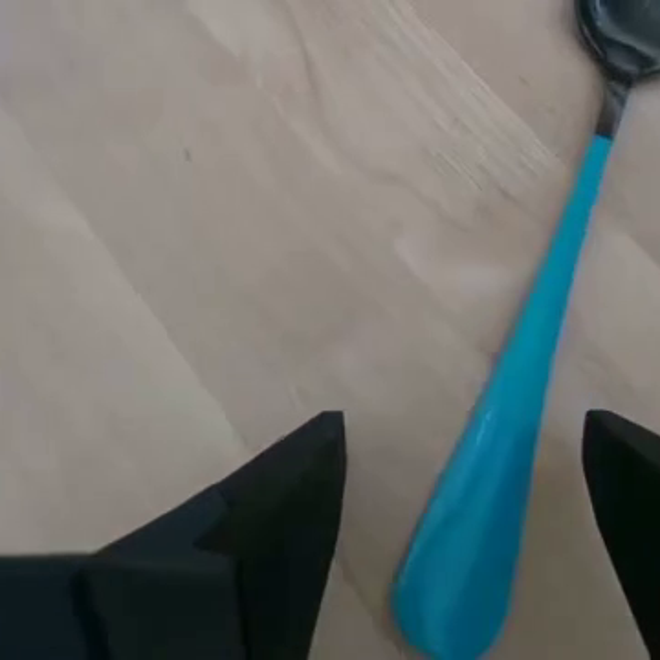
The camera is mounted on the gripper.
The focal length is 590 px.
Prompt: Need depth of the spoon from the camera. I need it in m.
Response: It's roughly 0.144 metres from the lens.

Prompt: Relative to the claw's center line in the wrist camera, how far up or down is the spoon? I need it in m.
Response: I'd say 0.073 metres up.

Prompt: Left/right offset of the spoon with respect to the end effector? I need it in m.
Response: Maybe 0.048 metres to the right.

